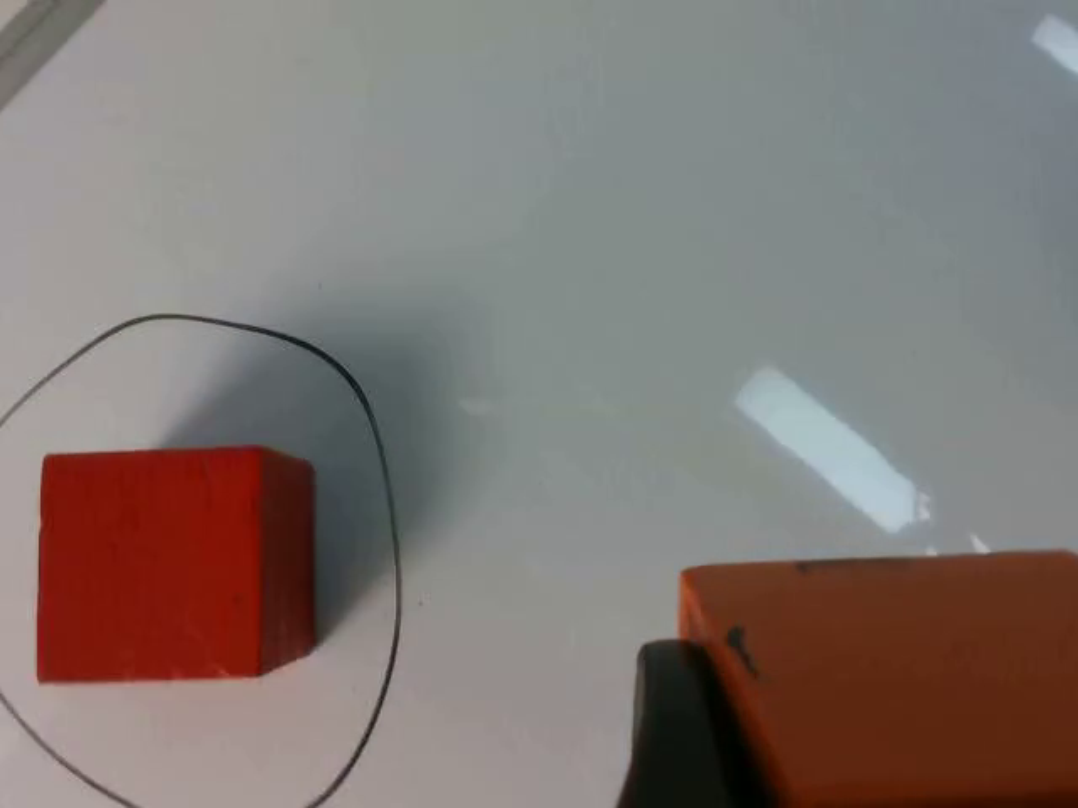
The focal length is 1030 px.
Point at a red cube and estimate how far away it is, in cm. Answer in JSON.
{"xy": [170, 564], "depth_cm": 22.5}
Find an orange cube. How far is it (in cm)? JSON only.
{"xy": [893, 672], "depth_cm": 9.3}
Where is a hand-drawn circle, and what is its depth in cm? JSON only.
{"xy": [379, 490], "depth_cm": 28.8}
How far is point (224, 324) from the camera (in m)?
0.297
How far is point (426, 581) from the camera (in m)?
0.283
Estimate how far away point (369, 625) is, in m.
0.281
